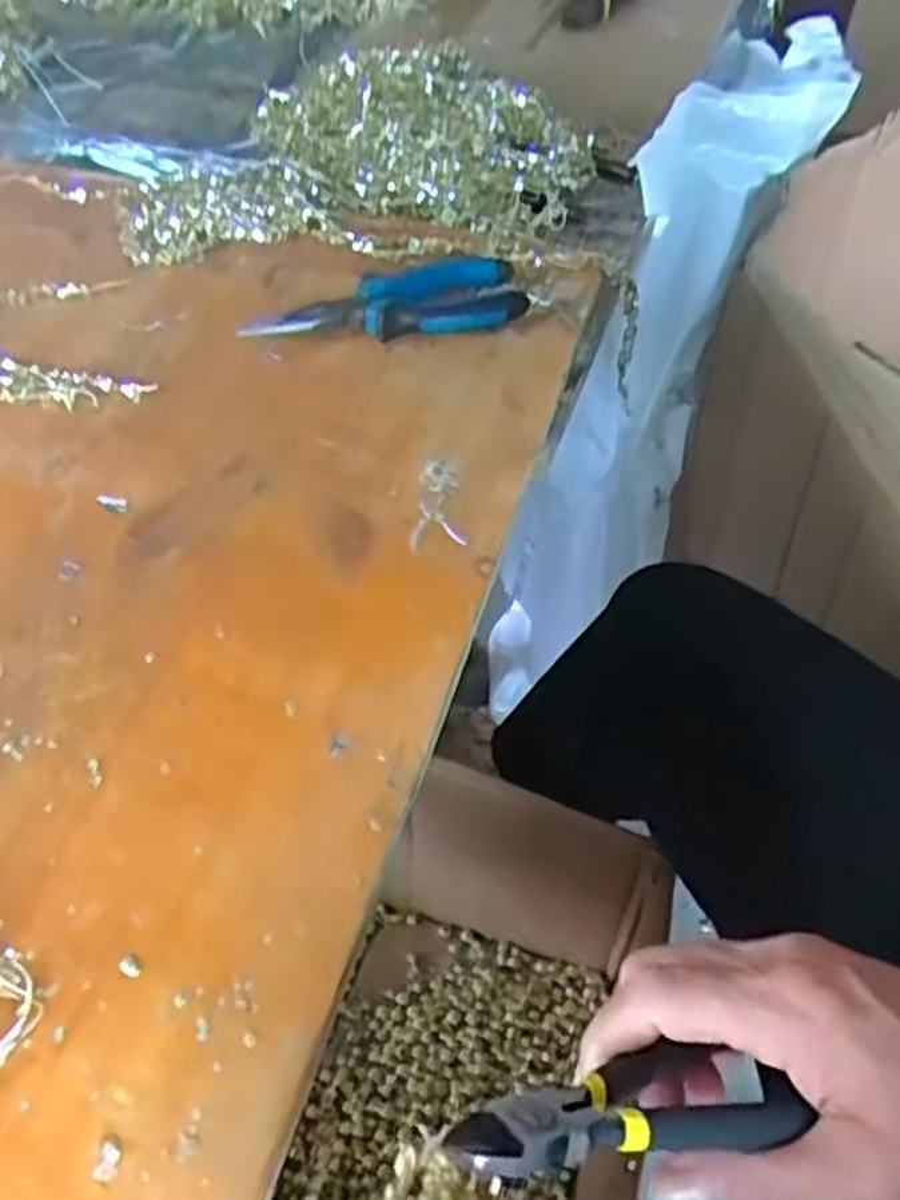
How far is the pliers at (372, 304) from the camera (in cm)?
50.1
